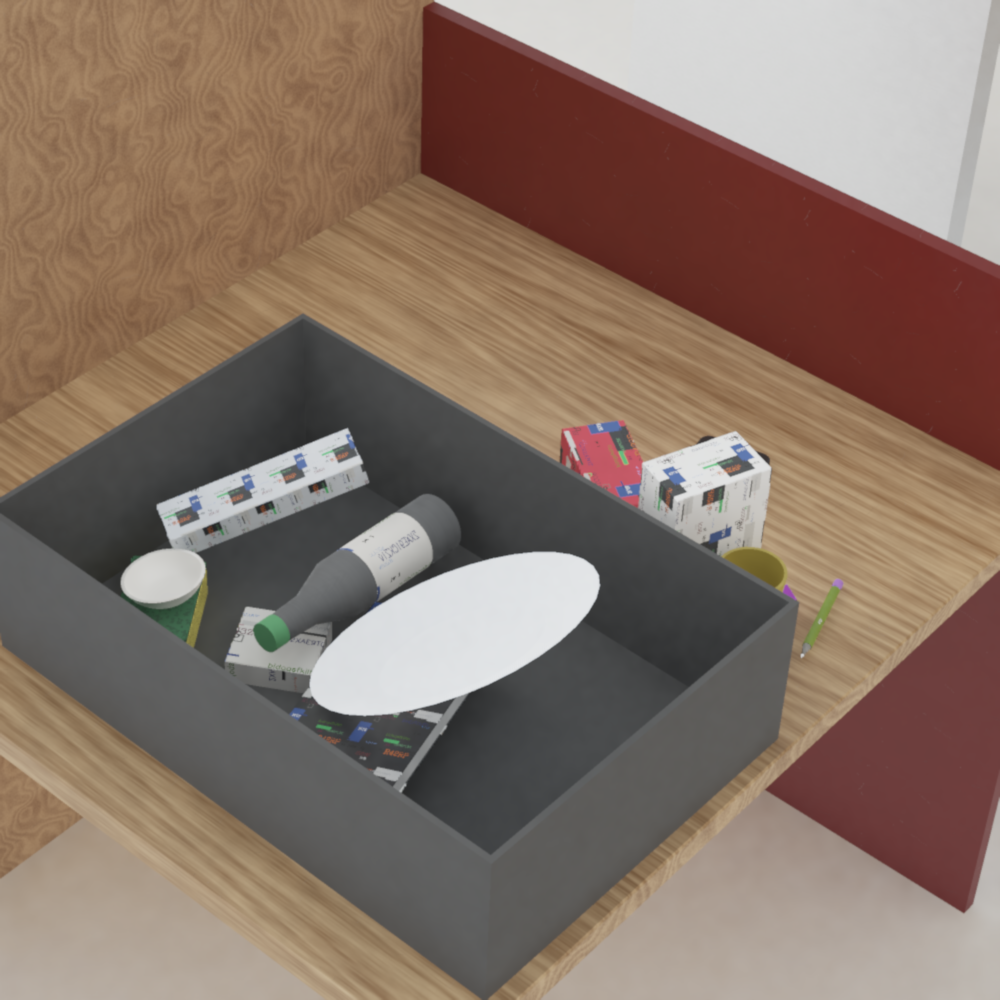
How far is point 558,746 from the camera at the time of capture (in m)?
2.17

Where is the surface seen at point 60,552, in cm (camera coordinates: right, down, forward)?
(-40.7, 4.9, 224.4)

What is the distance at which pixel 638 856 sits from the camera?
2.07 meters

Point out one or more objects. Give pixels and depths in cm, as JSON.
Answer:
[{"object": "pen", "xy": [821, 616], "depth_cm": 230.5}, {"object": "plate", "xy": [454, 633], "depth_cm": 207.0}]

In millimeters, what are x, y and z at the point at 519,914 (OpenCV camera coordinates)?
(16, 331, 1934)

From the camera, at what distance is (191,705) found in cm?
205.5

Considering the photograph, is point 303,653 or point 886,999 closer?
point 303,653

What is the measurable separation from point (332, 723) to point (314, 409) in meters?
0.41

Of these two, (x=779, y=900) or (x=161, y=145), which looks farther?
(x=779, y=900)

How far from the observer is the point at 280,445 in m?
2.44

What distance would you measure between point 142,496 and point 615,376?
561 mm

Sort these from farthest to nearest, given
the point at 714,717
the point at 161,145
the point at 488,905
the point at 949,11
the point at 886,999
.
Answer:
the point at 949,11, the point at 886,999, the point at 161,145, the point at 714,717, the point at 488,905

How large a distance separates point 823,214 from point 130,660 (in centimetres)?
87.1

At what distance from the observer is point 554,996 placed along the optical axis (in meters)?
2.76

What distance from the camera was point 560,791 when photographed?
6.998 feet

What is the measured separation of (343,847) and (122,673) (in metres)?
0.27

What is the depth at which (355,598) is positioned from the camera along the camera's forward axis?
7.267 ft

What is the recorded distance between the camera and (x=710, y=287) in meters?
2.64
